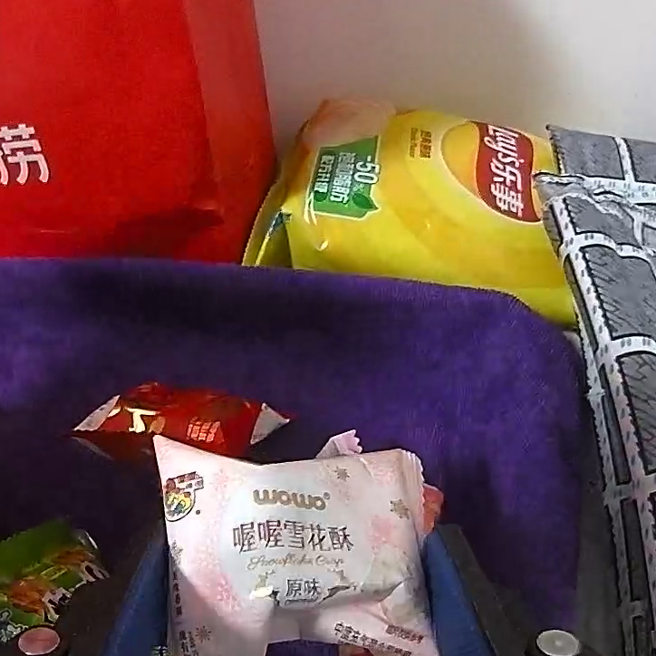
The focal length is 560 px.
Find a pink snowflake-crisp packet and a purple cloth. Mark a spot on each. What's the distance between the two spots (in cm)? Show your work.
Pink snowflake-crisp packet: at (286, 550), depth ≈ 10.0 cm
Purple cloth: at (452, 374), depth ≈ 18.9 cm
Offset in the image plane ≈ 6.6 cm
Depth offset = 18.9 − 10.0 = 8.9 cm
Distance = √(offset in the image plane² + depth offset²) = √(6.6² + 8.9²) = 11.1 cm
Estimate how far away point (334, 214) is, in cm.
21.4
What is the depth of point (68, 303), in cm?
22.6
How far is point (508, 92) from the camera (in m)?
0.252
